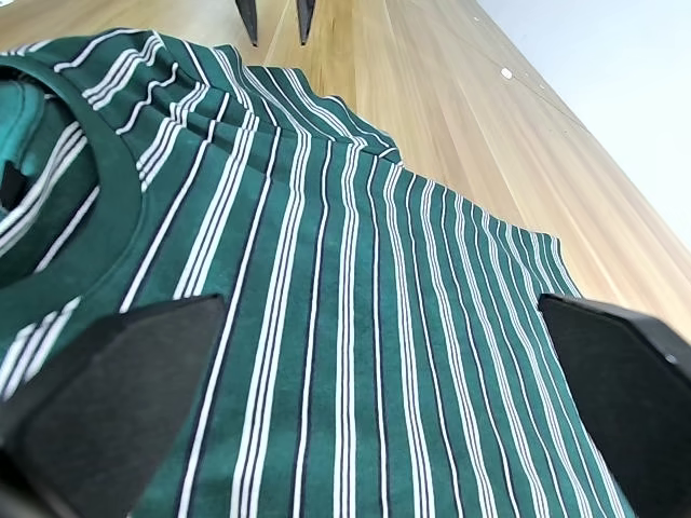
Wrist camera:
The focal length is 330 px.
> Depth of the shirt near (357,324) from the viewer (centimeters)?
approx. 19.1 cm
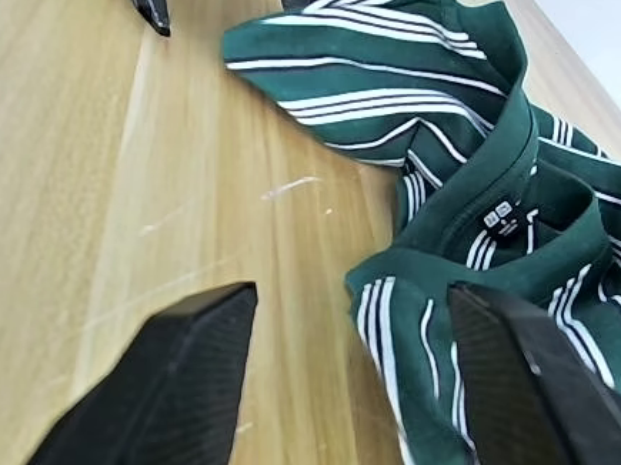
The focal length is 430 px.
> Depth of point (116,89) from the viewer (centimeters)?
approx. 19.3 cm
